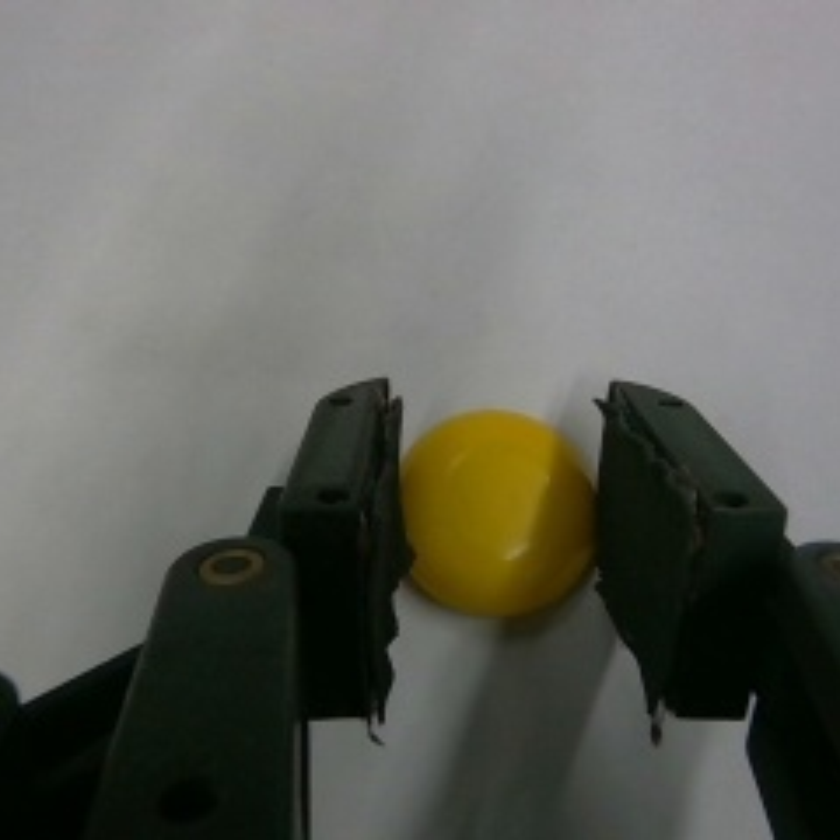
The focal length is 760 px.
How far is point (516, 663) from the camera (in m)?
0.107
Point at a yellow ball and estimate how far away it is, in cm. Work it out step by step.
Position in the image: (495, 488)
Edge pixels: (498, 411), (498, 614)
Size in the image = 614 - 411 = 203 px
Physical size ≈ 2.5 cm
Depth = focal length * physical size / size in the image = 760 * 2.5 / 203 = 9.4 cm
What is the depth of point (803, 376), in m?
0.116
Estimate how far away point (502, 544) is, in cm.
8.9
